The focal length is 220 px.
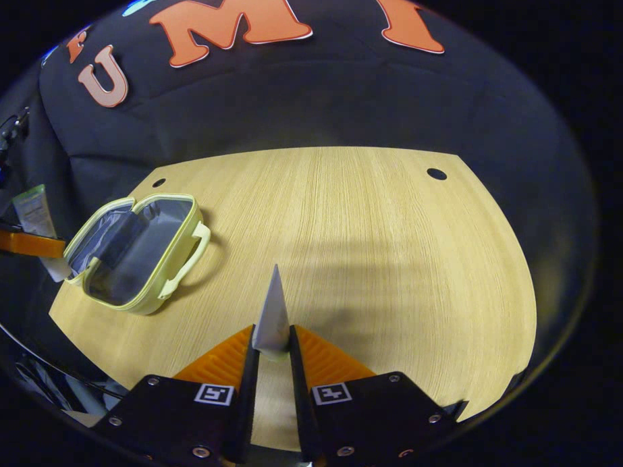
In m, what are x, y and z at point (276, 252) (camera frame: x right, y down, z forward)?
(-0.061, 0.038, 0.376)

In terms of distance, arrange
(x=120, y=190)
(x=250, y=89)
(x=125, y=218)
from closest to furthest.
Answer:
(x=125, y=218), (x=250, y=89), (x=120, y=190)

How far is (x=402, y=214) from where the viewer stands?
414 millimetres

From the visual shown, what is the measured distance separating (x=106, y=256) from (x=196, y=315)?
0.891ft

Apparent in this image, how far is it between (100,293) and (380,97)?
0.83 meters

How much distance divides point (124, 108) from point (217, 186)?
502mm

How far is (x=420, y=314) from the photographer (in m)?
0.28

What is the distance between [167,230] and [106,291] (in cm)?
22.3

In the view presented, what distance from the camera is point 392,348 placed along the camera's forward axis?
249 millimetres

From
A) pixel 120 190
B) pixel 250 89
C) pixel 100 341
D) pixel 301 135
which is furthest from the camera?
pixel 120 190

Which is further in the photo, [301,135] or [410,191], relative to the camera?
[301,135]

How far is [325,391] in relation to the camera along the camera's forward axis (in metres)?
0.06

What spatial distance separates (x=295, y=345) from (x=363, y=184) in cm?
44.2

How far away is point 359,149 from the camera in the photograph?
594 millimetres

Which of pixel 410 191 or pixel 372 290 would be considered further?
pixel 410 191

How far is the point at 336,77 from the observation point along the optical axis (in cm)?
39.2

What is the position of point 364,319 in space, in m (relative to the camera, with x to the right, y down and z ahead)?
(0.080, 0.137, 0.284)

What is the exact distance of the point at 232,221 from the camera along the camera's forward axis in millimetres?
439

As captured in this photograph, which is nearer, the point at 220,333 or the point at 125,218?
the point at 220,333

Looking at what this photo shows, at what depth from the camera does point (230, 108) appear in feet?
1.58

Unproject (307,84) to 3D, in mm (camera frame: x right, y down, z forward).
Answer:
(14, -414, 415)

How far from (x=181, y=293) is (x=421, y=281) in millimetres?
410

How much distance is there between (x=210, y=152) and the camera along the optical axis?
63.3cm
